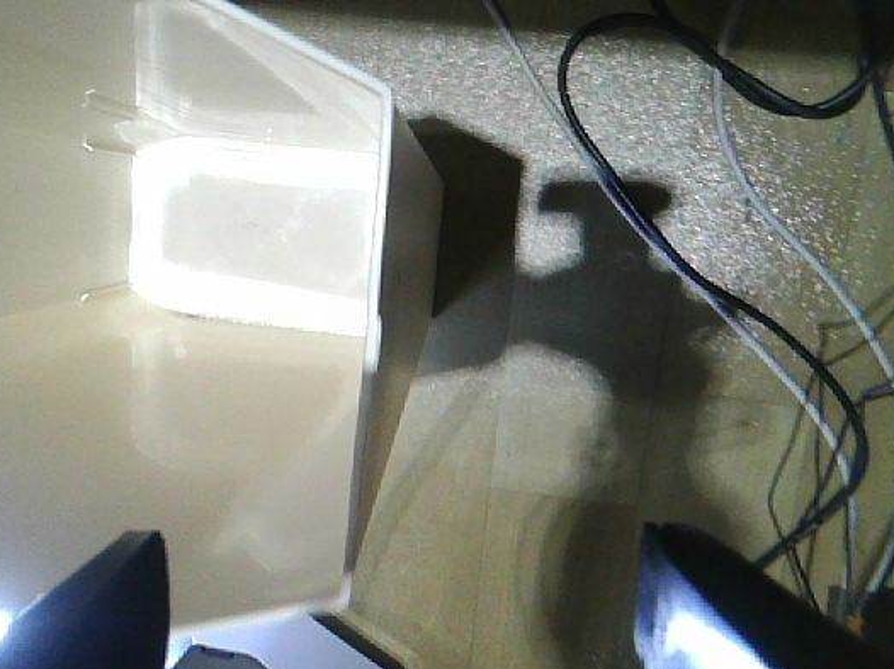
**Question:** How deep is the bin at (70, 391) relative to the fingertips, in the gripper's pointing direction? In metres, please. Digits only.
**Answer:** 0.355

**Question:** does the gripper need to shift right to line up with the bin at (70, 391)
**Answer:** Nope

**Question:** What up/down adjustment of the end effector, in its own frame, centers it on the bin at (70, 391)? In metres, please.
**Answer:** 0.111 down

